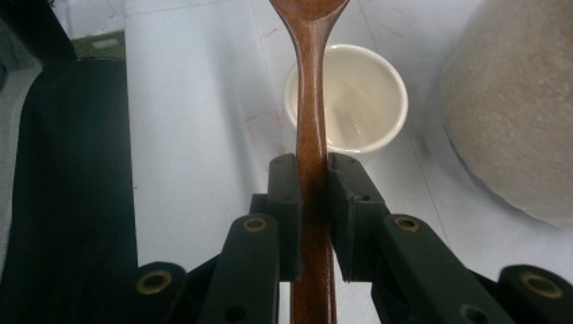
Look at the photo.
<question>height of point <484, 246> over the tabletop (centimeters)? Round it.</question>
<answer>About 0 centimetres</answer>
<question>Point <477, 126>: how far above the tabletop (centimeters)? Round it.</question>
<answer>About 5 centimetres</answer>
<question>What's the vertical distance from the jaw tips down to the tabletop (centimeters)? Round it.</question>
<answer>About 9 centimetres</answer>
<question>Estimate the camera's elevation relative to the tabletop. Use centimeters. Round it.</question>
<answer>About 20 centimetres</answer>
